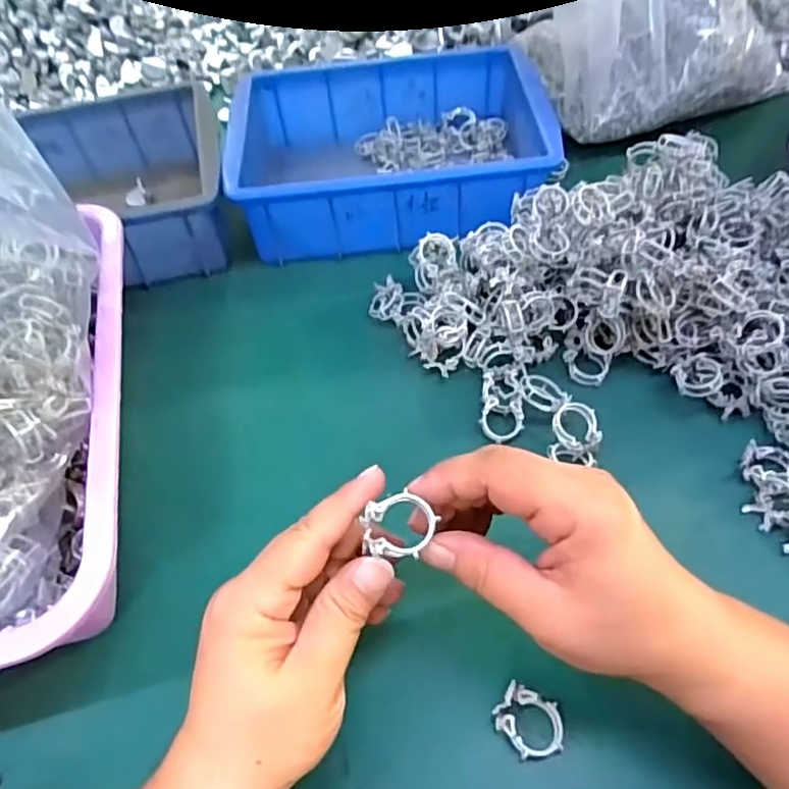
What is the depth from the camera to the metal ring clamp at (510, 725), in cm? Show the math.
Edge pixels: (523, 684), (523, 760)
True span across the view ≈ 3.4 cm
Span in pixels = 760 − 684 = 76 px
Focal length ≈ 610 px
Depth = focal length × true span / span in pixels = 610 × 3.4 / 76 = 27.3 cm
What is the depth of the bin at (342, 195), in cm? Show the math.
Edge pixels: (221, 173), (561, 136)
True span across the view ≈ 28.4 cm
Span in pixels = √((561 − 221)² + (173 − 136)²) = 342 px
Depth = focal length × true span / span in pixels = 610 × 28.4 / 342 = 50.7 cm
